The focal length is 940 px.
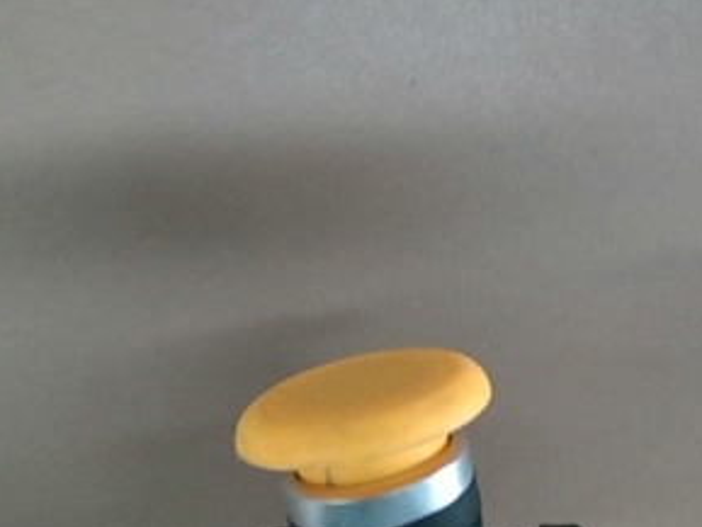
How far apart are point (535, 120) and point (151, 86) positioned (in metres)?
0.089

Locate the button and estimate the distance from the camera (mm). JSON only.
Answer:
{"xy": [365, 462], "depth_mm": 141}

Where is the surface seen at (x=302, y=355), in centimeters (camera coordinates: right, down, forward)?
(-1.1, 2.2, 23.1)

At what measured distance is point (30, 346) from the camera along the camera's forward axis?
232mm

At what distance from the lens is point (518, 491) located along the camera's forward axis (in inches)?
9.33

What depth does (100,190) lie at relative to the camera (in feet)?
0.738

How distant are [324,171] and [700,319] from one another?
0.329 feet

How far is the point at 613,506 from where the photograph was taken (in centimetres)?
23.7

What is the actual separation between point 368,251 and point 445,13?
0.059m

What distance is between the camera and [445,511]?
0.142 metres

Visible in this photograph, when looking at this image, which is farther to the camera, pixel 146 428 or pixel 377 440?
pixel 146 428

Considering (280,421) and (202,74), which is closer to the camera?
(280,421)

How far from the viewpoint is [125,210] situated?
22.6cm

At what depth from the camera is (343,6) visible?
0.709ft

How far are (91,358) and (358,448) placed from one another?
0.366 ft

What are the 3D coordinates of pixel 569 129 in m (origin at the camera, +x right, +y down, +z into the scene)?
(0.052, -0.032, 0.220)

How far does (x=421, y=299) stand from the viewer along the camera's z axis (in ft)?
0.749

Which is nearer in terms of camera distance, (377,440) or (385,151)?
(377,440)
